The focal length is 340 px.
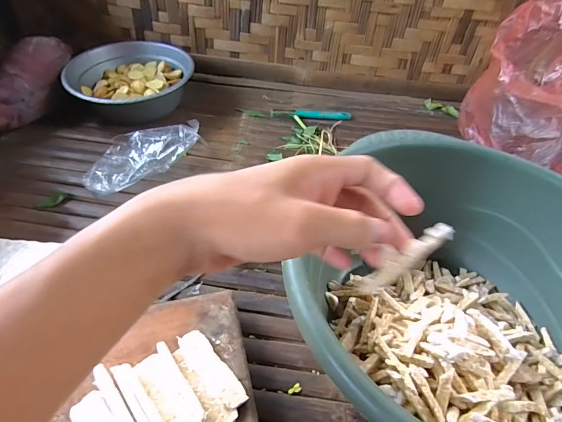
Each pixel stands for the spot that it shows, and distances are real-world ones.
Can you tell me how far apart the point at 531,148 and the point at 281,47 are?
521 millimetres

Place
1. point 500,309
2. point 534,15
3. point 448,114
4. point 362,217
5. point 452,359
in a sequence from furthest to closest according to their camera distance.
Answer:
1. point 448,114
2. point 534,15
3. point 500,309
4. point 452,359
5. point 362,217

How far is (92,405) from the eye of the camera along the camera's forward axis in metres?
0.317

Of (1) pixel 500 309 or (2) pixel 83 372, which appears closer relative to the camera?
(2) pixel 83 372

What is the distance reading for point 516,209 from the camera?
0.421m

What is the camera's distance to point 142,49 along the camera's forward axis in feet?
2.374

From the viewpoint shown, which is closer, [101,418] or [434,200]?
[101,418]

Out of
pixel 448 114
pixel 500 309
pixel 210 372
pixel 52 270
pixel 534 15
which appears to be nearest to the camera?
pixel 52 270

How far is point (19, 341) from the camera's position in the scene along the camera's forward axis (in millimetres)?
136

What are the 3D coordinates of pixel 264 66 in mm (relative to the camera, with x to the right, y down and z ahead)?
(-37, -330, 781)

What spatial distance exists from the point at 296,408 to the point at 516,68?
0.688 meters

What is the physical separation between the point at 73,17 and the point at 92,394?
2.703 ft

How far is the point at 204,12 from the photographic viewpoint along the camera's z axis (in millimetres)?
729

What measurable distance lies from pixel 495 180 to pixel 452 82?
42.9 centimetres

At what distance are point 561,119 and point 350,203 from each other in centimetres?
50.1

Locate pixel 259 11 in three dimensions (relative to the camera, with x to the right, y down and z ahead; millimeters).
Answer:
(-45, -418, 715)

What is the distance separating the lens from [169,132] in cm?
58.0

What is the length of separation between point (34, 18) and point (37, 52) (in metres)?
0.210

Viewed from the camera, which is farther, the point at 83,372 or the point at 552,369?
the point at 552,369

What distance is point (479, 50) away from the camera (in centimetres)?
70.7

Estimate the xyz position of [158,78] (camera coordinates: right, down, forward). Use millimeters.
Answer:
(-251, -270, 698)

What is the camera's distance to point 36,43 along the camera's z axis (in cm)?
62.9

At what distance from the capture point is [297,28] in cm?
72.7
